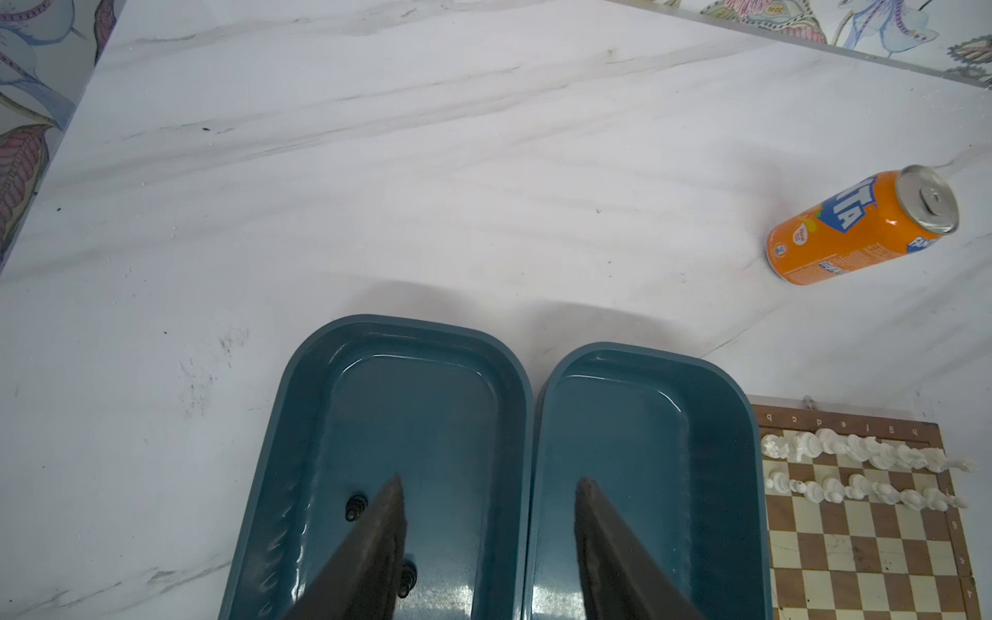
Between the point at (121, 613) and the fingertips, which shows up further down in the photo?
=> the point at (121, 613)
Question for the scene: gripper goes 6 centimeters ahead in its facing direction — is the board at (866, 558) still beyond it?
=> yes
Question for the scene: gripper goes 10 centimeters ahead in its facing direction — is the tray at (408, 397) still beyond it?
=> yes
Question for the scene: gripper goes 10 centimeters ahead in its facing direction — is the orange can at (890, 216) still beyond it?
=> yes
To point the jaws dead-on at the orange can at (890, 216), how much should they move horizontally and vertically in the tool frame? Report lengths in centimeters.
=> right 31.2, then up 2.2
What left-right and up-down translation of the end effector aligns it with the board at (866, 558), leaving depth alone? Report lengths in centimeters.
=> right 31.8, then down 22.5
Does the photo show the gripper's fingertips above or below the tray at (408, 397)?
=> below
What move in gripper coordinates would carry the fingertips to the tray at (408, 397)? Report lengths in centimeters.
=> left 6.5, then down 10.6, then forward 16.2
